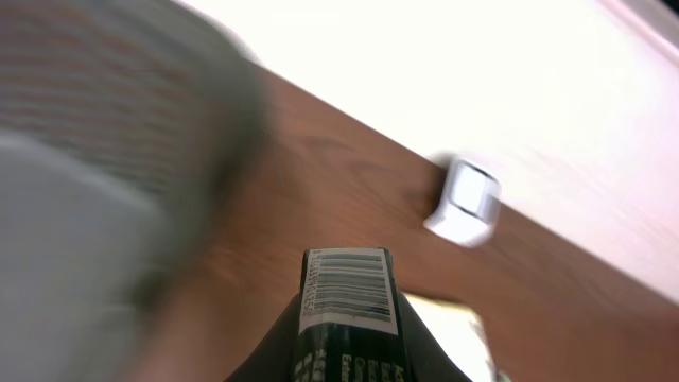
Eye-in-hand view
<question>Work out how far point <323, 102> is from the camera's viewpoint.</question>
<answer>Around 0.629 m.</answer>
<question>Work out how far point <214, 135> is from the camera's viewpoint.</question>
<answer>Around 0.509 m.</answer>
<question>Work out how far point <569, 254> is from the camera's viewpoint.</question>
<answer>Around 0.755 m.</answer>
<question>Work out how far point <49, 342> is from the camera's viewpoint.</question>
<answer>Around 0.315 m.</answer>
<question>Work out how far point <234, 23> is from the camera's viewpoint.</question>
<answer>Around 0.531 m.</answer>
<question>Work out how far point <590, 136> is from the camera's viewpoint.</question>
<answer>Around 0.545 m.</answer>
